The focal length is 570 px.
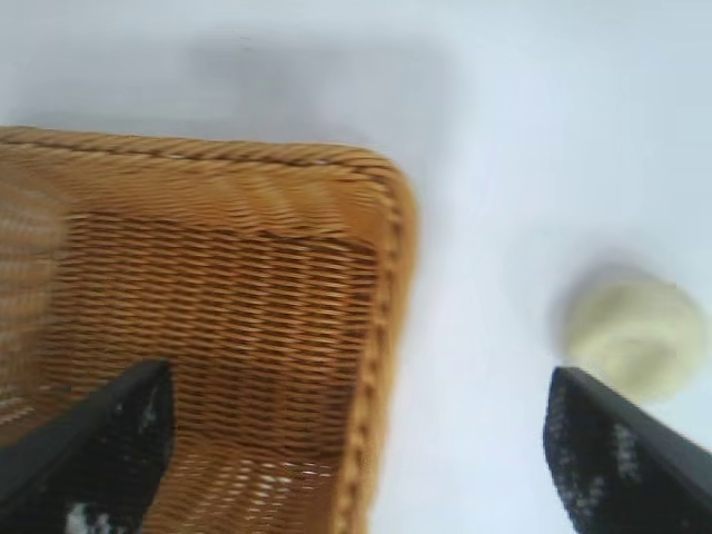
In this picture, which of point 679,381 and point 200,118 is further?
point 200,118

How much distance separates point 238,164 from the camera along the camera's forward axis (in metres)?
0.252

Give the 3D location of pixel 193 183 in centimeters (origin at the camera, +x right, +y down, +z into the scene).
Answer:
(-7.9, -3.6, 27.9)

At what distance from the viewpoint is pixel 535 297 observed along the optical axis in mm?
293

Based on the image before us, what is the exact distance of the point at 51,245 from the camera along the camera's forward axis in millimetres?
370

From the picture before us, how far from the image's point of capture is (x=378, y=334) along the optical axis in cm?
22.5

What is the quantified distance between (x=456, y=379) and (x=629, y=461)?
213 mm

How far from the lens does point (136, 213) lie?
1.161ft

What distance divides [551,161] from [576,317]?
0.261 feet

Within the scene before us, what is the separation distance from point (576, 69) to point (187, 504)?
289 millimetres

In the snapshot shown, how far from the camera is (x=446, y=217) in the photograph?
12.17 inches

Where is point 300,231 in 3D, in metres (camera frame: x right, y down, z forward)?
(-0.031, -0.014, 0.317)

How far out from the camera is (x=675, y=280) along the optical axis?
27.4 cm

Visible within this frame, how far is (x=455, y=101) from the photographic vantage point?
1.027 ft

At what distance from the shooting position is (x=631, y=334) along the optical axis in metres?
0.277

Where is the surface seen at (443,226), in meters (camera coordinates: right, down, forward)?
(0.047, -0.016, 0.309)

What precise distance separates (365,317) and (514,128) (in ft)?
0.414

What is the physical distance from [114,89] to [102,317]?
151 mm

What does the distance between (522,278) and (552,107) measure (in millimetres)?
89

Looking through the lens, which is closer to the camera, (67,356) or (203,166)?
(203,166)
